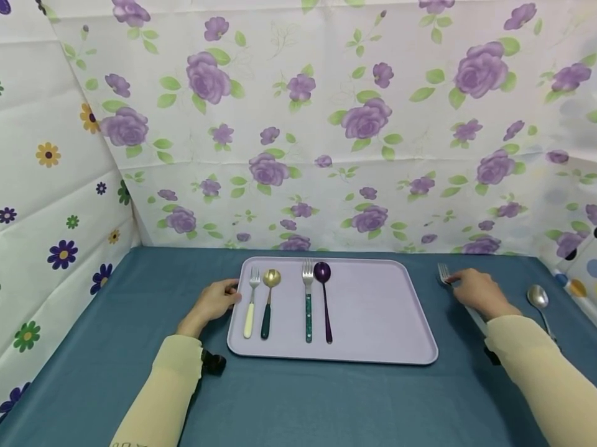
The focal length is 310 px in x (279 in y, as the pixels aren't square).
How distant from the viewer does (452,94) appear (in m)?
0.55

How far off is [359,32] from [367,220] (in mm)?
416

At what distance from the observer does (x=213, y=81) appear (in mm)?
515

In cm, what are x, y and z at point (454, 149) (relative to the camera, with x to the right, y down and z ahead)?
(29.6, -15.7, 61.5)

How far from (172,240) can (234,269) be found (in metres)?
0.18

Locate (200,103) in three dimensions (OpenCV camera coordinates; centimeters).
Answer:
(-17.8, -24.2, 54.1)

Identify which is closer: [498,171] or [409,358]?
[409,358]

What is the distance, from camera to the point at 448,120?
57.8 cm

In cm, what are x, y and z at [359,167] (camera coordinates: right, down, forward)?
(12.4, -12.7, 64.0)

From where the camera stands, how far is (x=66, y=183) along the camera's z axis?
0.48 metres

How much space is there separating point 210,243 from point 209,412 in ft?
1.36

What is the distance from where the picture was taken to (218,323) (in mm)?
589

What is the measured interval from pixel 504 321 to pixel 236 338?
17.07 inches

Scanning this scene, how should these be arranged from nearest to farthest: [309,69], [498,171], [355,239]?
[309,69], [498,171], [355,239]

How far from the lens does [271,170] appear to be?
0.64 m

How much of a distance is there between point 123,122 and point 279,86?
0.956 feet

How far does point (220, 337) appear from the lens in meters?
0.57

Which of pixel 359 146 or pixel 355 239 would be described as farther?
pixel 355 239

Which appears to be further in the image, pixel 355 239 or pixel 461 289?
pixel 355 239

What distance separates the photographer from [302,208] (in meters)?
0.70

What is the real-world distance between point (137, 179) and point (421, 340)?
65.8cm

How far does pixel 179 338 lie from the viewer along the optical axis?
48.1 cm

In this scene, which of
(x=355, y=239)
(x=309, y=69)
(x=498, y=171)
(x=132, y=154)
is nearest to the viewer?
(x=309, y=69)
